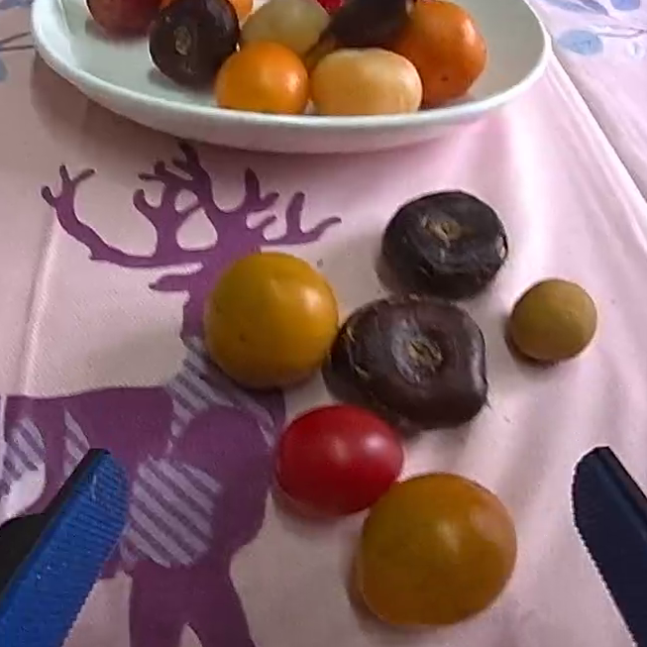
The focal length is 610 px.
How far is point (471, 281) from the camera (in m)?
0.19
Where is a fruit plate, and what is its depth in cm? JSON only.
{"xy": [73, 32], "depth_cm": 25.4}
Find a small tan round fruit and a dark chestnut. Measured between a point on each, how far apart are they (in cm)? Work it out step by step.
Small tan round fruit: pixel (553, 323), depth ≈ 18.3 cm
Dark chestnut: pixel (409, 359), depth ≈ 16.5 cm
Offset across the image ≈ 4.8 cm
Depth offset = 18.3 - 16.5 = 1.8 cm
Distance = √(offset across the image² + depth offset²) = √(4.8² + 1.8²) = 5.1 cm
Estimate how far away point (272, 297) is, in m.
0.15
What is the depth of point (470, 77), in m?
0.24
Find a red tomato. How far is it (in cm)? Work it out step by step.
Pixel: (338, 457)
Edges: (275, 460), (402, 460)
Size in the image = 402 - 275 = 127 px
True size ≈ 3.1 cm
Depth = focal length × true size / size in the image = 610 × 3.1 / 127 = 14.9 cm
